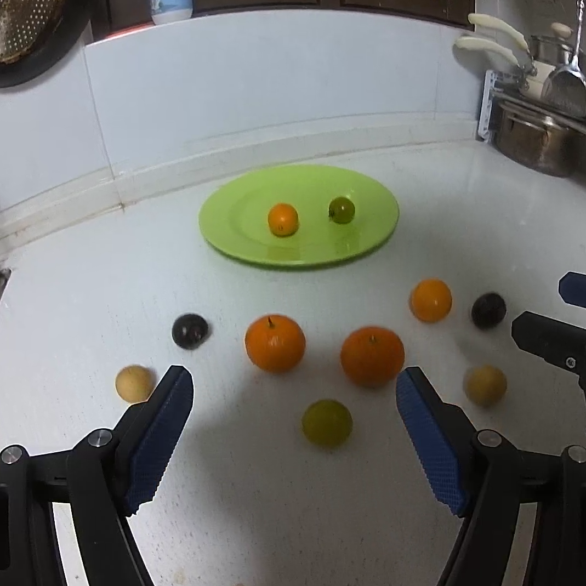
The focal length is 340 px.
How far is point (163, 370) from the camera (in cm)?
22.9
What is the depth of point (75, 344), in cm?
24.8
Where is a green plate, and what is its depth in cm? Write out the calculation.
Position in the image: (232, 218)
Edge pixels: (199, 215), (398, 215)
Apparent size = 398 - 199 = 199 px
Actual size ~ 21.5 cm
Depth = focal length * actual size / apparent size = 340 * 21.5 / 199 = 36.7 cm
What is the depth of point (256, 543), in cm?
13.9
